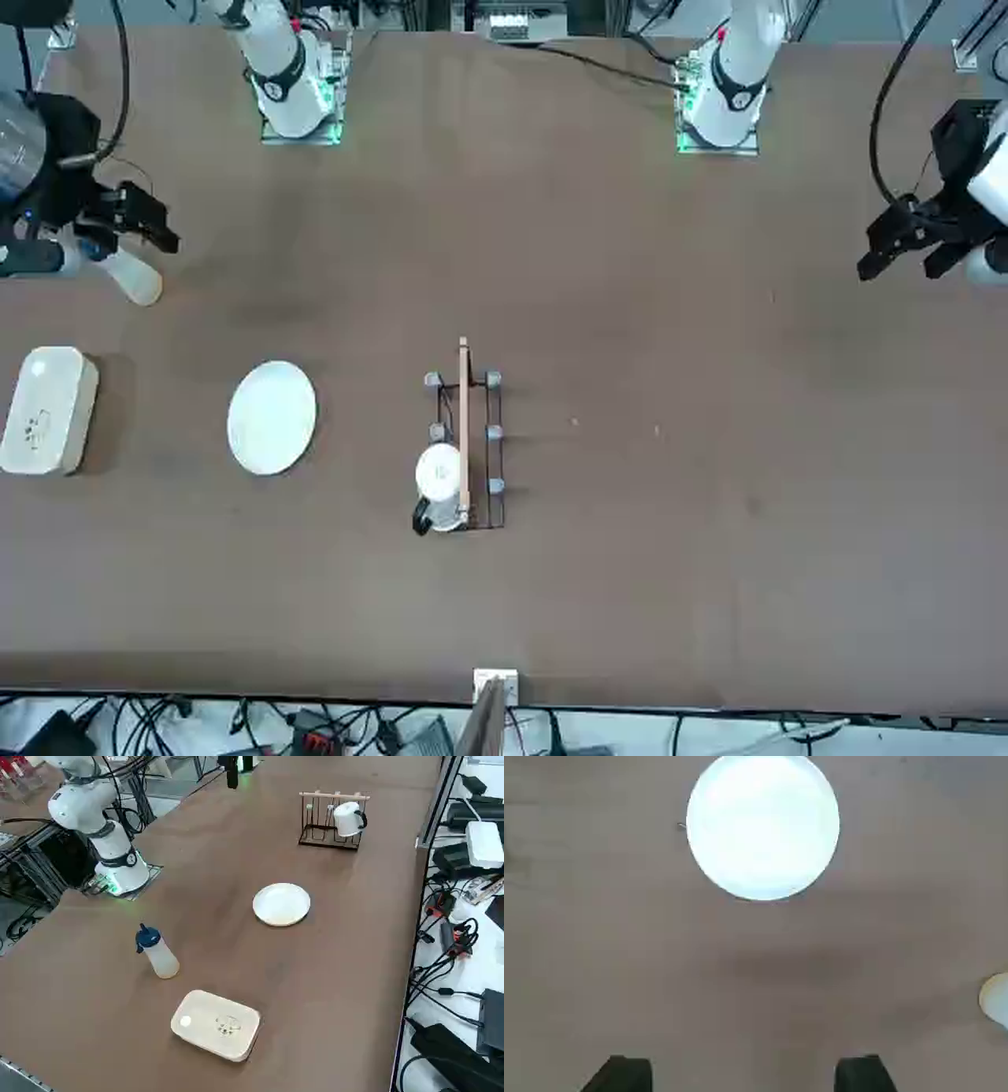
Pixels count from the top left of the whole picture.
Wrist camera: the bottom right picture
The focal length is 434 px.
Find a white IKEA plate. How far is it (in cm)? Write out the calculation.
Position in the image: (762, 821)
Edges: (686, 822), (839, 822)
Size in the image = 839 - 686 = 153 px
True size ~ 18.5 cm
Depth = focal length * true size / size in the image = 434 * 18.5 / 153 = 52.5 cm
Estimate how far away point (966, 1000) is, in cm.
59.8
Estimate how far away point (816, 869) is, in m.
0.535
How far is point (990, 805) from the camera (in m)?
0.528
